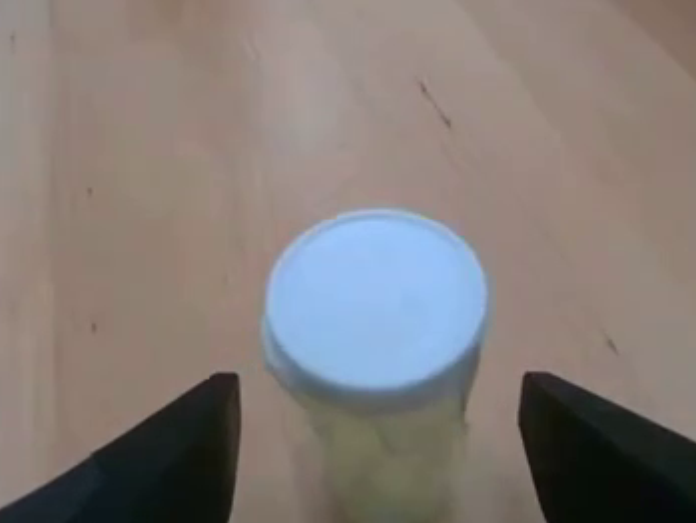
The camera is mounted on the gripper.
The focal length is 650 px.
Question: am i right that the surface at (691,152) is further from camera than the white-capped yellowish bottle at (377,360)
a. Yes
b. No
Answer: a

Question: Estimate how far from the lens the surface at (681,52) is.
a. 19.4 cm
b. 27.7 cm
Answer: a

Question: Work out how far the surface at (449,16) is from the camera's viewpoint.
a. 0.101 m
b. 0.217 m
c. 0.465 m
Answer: b

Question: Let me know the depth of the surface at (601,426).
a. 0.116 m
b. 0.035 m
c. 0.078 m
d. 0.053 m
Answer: c

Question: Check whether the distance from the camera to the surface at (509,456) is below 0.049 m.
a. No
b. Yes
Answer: a

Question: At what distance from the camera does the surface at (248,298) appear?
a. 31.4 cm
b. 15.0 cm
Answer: b

